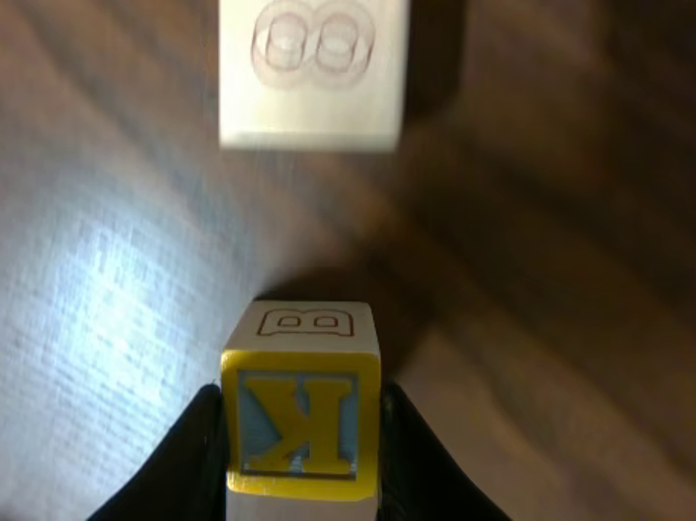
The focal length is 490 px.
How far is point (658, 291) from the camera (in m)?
0.110
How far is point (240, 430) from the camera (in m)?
0.093
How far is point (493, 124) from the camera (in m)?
0.105
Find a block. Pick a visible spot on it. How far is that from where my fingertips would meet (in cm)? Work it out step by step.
Where the fingertips would meet: pixel (291, 427), depth ≈ 9.5 cm
Block: pixel (313, 28), depth ≈ 7.6 cm
Ahead = object depth − fingertip depth = 7.6 − 9.5 = -1.9 cm
Right of the fingertips ≈ 0.3 cm
Down from the fingertips ≈ -6.9 cm
Distance = √(ahead² + right² + down²) = √((-1.9)² + 0.3² + (-6.9)²) = 7.2 cm
